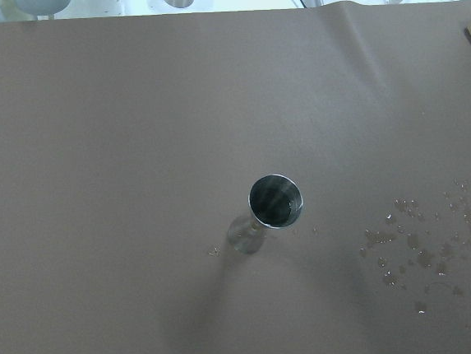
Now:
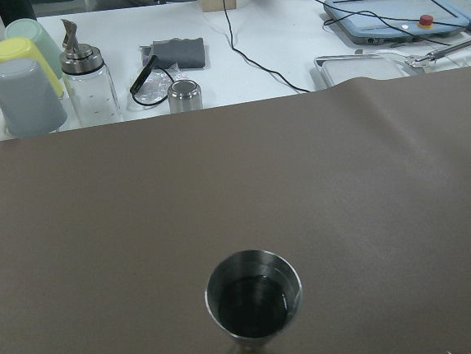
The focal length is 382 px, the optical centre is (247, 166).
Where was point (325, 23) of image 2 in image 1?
out of view
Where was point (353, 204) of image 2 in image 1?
[324, 123]
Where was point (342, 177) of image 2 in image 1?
[319, 99]
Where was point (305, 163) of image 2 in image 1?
[292, 82]
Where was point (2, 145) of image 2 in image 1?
[21, 26]
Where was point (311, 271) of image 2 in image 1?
[290, 172]
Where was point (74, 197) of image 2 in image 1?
[103, 90]
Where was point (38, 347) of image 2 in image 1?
[101, 209]
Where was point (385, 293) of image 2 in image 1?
[336, 191]
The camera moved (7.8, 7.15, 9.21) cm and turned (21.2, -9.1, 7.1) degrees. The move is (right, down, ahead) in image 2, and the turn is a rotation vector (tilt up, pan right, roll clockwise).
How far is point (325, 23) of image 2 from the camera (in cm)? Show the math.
Match in image 1: out of view, so can't triangulate
Depth by eye: about 95.7 cm
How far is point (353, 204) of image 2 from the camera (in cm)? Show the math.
Match in image 1: (324, 123)
Lens distortion: small
Corrected for the turn = (324, 123) rotated by (-21.2, 9.1, -7.1) degrees = (396, 254)
Parallax in y = 254 - 204 = 50 px
Pixels from centre = 254 - 166 = 88 px
Depth = (focal length * move down - pixels from centre * move ahead) / parallax = (382 * 7.15 - 88 * 9.21) / 50 = (2731.3 - 810.48) / 50 = 1920.82 / 50 = 38.4 cm
